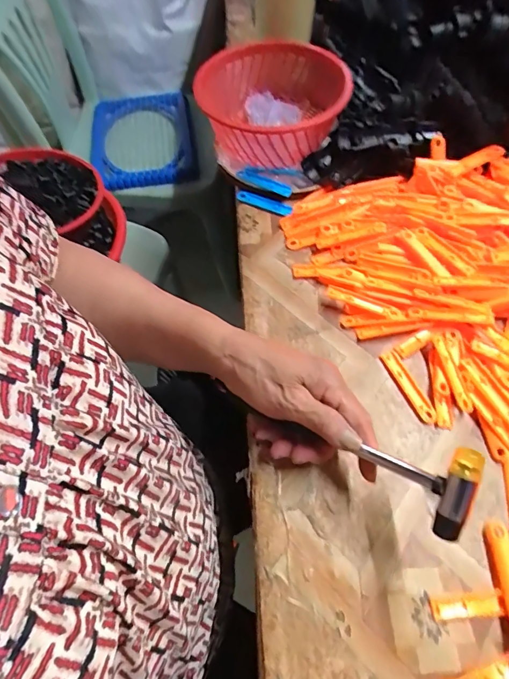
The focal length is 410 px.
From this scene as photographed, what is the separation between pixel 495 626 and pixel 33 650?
0.30 meters

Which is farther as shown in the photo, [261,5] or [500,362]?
[261,5]

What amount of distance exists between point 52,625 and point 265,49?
61.1 centimetres

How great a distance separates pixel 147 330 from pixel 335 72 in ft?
1.26

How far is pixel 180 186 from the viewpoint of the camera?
0.94 meters

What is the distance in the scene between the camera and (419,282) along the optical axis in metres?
0.41

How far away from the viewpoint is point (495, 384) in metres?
0.37

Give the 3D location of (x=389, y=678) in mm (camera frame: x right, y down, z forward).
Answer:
(93, 232, 279)

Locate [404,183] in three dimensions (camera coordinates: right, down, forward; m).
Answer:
(0.176, -0.183, 0.480)

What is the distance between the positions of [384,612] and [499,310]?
0.975ft

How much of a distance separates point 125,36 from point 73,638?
1.24 m

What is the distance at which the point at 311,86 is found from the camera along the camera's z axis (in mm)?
547

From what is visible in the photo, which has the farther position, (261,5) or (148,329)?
(261,5)

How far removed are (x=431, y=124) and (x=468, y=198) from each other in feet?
0.37

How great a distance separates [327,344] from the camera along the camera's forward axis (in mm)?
412

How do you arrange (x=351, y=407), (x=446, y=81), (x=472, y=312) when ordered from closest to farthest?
1. (x=351, y=407)
2. (x=472, y=312)
3. (x=446, y=81)

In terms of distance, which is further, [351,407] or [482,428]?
[482,428]

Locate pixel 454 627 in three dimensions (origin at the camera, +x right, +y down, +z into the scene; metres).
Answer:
(0.144, 0.206, 0.293)

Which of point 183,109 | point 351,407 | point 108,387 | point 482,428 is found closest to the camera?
point 108,387

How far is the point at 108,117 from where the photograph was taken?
111.4cm

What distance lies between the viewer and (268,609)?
0.30m

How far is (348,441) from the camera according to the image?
0.30 m

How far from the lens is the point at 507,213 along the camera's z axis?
42.2 centimetres
